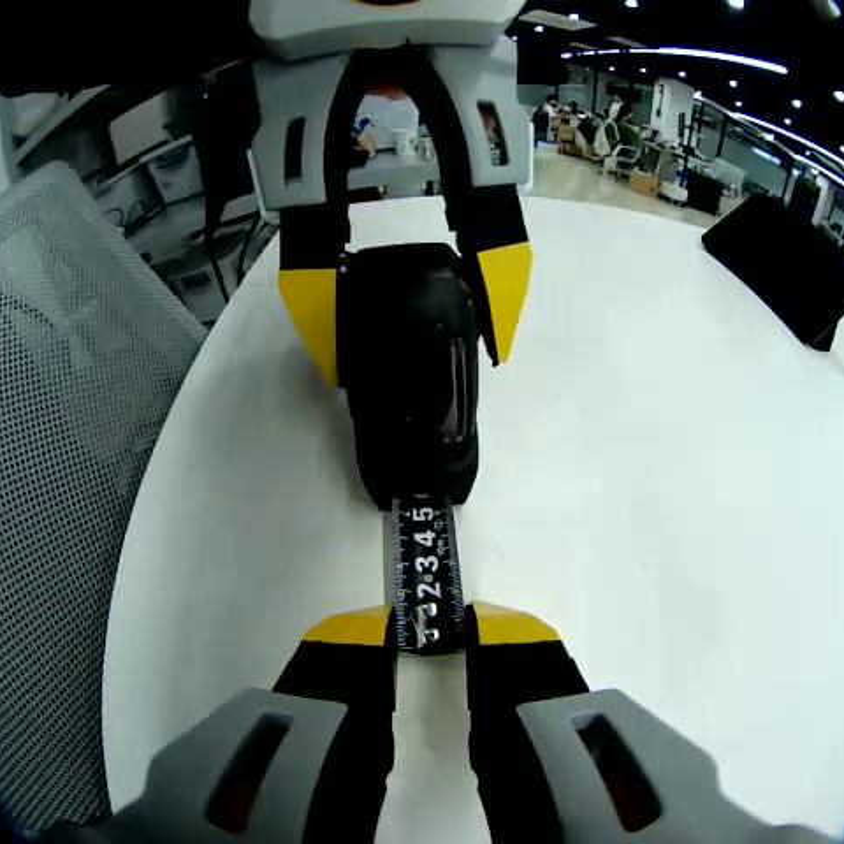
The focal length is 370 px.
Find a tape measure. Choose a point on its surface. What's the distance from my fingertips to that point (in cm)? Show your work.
Where the fingertips would meet: at (431, 602), depth ≈ 12.5 cm
Tape measure: at (424, 537), depth ≈ 13.2 cm
Forward = object depth - fingertip depth = 13.2 - 12.5 = 0.7 cm
Right of the fingertips ≈ -0.3 cm
Down from the fingertips ≈ -2.3 cm
Straight-line distance = √(forward² + right² + down²) = √(0.7² + (-0.3)² + (-2.3)²) = 2.4 cm
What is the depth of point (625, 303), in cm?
24.6
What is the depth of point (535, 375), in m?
0.197
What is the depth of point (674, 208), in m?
2.776
